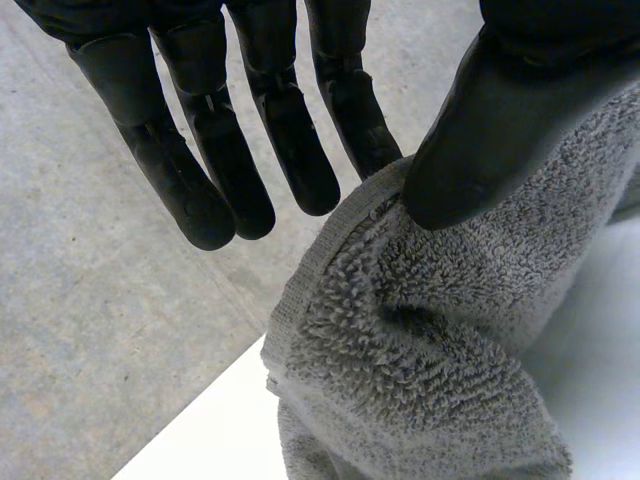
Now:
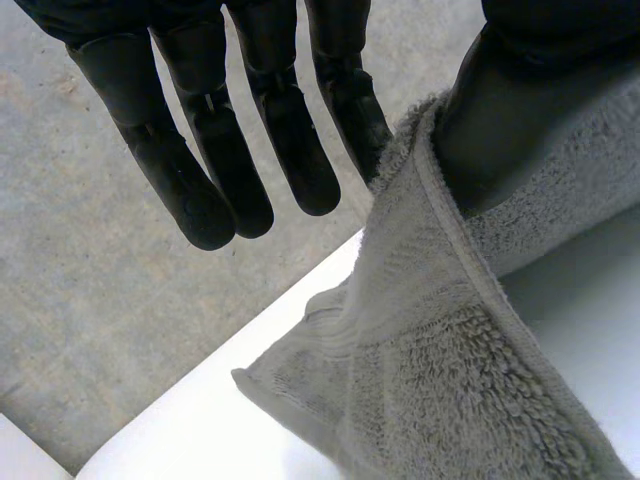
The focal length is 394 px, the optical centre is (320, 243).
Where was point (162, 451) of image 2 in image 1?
out of view
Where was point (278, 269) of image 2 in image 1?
[173, 390]
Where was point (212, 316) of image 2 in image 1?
[100, 448]
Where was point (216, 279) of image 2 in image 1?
[106, 408]
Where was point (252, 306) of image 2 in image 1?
[145, 432]
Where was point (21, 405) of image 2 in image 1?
out of view
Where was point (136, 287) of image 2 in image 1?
[13, 429]
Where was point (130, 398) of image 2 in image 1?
out of view
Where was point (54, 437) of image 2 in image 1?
out of view
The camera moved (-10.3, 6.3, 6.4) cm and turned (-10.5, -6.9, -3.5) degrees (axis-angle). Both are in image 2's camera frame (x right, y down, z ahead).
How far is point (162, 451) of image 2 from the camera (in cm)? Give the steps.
Same point in image 1: out of view, so can't triangulate
Estimated depth ≈ 41.9 cm
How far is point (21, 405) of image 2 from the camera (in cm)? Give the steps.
Same point in image 1: out of view, so can't triangulate
Estimated depth ≈ 51.4 cm
